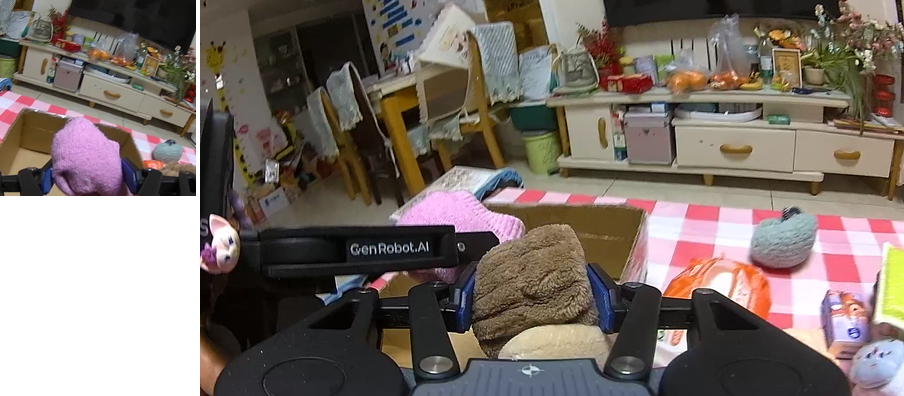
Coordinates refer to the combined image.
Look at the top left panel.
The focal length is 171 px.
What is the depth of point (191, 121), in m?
1.43
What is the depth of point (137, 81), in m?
1.34
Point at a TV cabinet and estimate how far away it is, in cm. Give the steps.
Pixel: (115, 91)
Edge pixels: (99, 104), (113, 64)
Apparent span = √((113 − 99)² + (104 − 64)²) = 42 px
Real span ≈ 34.0 cm
Depth = focal length × real span / apparent span = 171 × 34.0 / 42 = 138.4 cm
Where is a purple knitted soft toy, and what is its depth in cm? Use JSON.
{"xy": [85, 157], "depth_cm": 11.6}
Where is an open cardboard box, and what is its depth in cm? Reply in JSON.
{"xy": [28, 129], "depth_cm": 29.9}
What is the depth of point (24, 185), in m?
0.08
